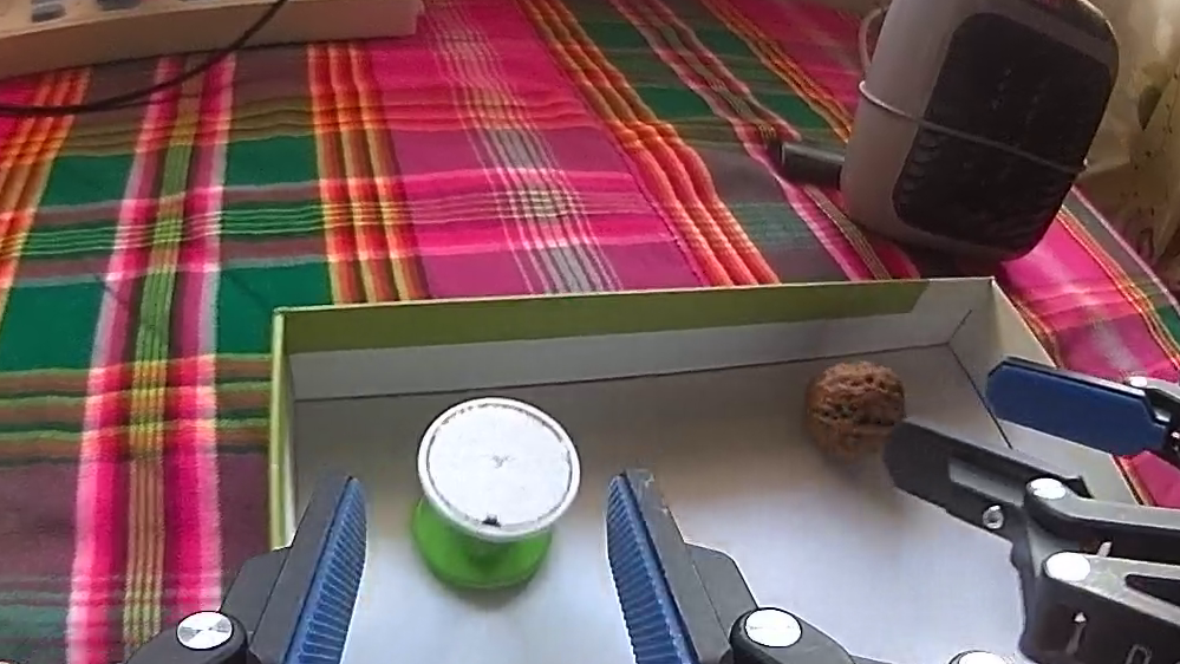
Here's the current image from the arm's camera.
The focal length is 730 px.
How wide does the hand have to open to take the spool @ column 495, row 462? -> about 1.2 in
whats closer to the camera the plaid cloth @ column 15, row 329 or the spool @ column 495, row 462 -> the spool
